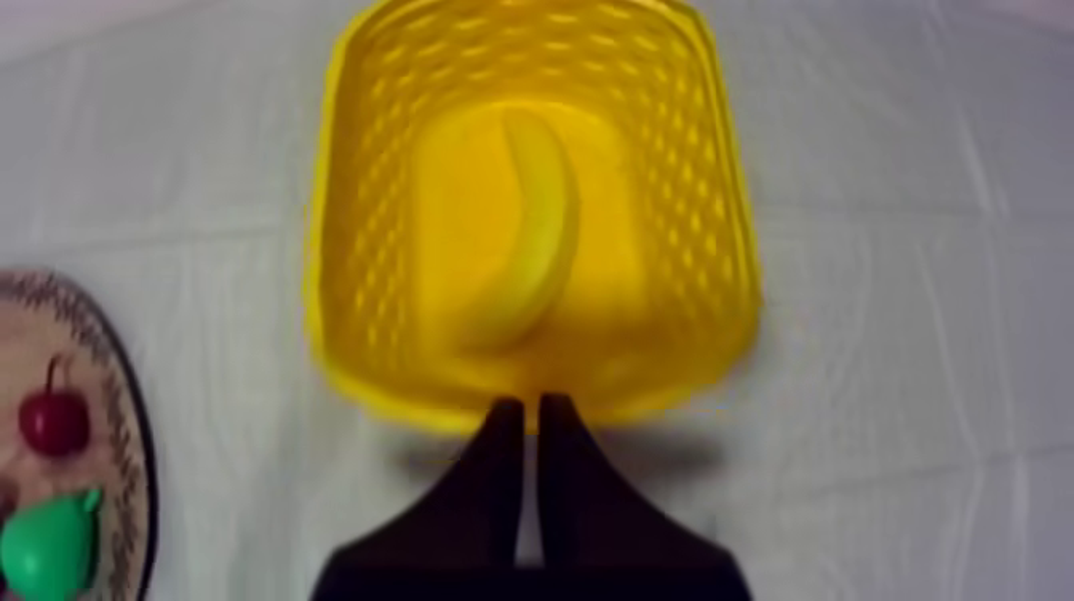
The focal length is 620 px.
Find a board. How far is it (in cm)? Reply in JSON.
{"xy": [128, 416], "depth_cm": 30.7}
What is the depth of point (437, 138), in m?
0.349
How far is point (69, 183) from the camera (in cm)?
34.8
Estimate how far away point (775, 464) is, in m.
0.323
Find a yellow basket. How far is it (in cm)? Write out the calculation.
Position in the image: (360, 240)
Opposite edges: (310, 217), (750, 217)
Size in pixels = 750 - 310 = 440 px
Real size: about 17.5 cm
Distance = focal length * real size / size in pixels = 620 * 17.5 / 440 = 24.7 cm
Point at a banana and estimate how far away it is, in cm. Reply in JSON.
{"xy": [528, 240], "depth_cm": 34.0}
